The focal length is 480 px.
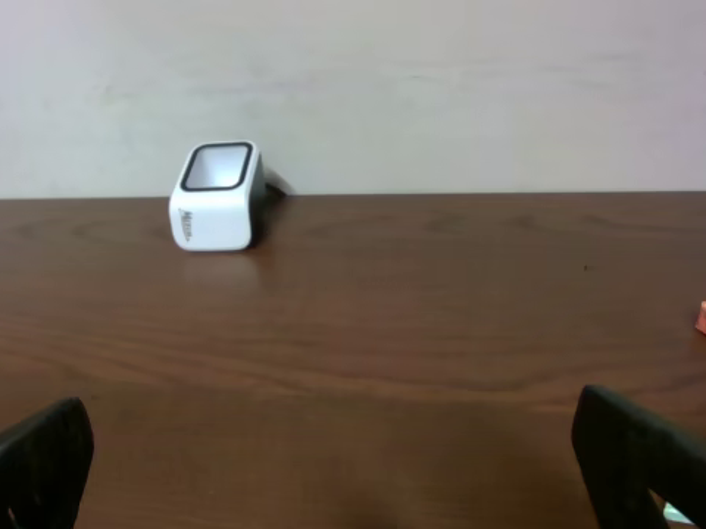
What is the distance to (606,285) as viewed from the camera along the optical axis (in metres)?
0.42

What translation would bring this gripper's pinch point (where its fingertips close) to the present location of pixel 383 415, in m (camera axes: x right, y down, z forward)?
(0.026, 0.064, 0.218)

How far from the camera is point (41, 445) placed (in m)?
0.07

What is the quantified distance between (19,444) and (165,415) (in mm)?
273

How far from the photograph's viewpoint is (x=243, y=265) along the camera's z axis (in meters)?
0.49

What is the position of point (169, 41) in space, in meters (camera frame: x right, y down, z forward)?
(-0.221, -0.269, 0.559)

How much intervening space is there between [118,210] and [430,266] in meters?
0.44

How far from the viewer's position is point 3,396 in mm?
340

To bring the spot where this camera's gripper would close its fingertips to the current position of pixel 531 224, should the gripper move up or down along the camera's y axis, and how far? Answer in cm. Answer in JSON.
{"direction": "up", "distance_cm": 7.8}

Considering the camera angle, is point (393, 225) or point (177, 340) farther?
point (393, 225)

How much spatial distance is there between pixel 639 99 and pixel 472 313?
13.25 inches

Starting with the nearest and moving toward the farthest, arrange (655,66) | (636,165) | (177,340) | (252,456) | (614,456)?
(614,456)
(252,456)
(177,340)
(655,66)
(636,165)

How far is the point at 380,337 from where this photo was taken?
381mm

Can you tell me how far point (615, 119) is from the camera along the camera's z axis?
0.55m

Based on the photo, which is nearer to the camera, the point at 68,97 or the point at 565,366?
the point at 565,366

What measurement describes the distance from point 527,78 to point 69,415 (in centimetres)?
56.6

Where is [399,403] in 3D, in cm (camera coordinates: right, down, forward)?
(3.0, 9.3, 32.1)

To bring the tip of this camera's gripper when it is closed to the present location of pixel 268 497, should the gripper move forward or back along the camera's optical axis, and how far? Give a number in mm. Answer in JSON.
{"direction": "forward", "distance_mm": 170}

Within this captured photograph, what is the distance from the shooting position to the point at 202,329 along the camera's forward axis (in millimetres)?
399

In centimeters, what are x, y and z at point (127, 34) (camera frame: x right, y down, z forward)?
(-27.5, -28.1, 56.0)

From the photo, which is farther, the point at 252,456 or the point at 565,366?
the point at 565,366

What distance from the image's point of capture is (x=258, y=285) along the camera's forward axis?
0.45m

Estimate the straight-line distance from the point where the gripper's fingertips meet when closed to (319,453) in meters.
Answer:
0.21

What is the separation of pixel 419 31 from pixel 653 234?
32.2cm

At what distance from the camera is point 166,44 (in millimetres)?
561

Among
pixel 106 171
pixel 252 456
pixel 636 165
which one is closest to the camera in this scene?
pixel 252 456

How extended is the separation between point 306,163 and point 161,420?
1.286 feet
